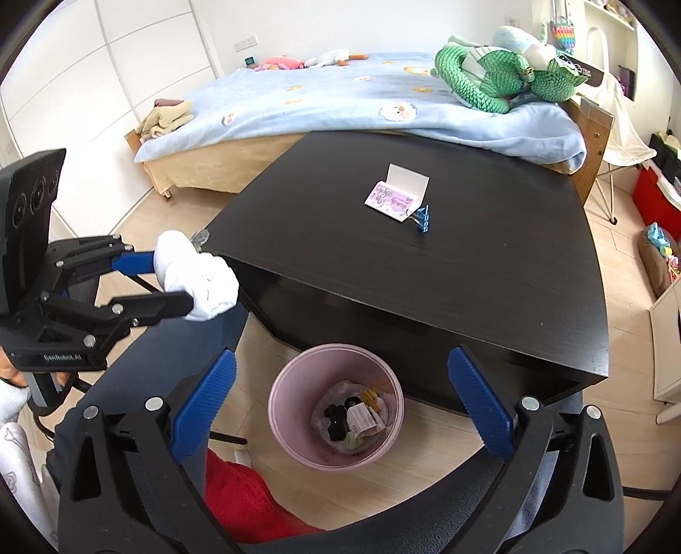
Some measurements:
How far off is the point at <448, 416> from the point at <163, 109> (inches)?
64.1
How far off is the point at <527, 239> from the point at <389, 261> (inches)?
7.3
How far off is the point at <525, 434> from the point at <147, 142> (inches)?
62.3
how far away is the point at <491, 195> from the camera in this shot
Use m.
0.325
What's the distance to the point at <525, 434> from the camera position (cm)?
5.0
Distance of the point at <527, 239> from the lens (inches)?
10.5
